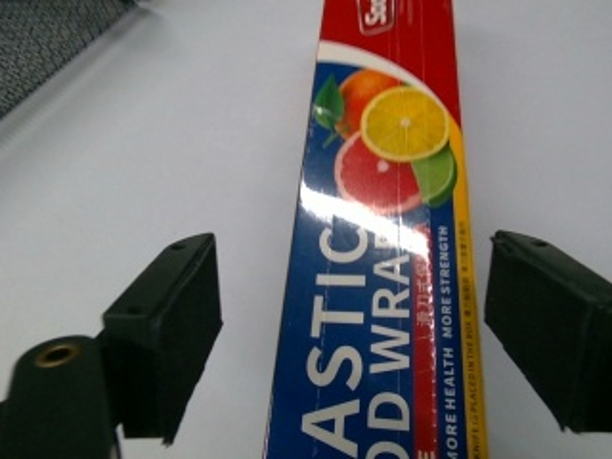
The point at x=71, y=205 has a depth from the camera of 21.2 centimetres.
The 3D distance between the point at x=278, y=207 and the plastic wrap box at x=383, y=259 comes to 8.8 centimetres.
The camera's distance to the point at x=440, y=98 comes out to 13.9 centimetres.
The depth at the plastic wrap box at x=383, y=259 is 11.6 centimetres.
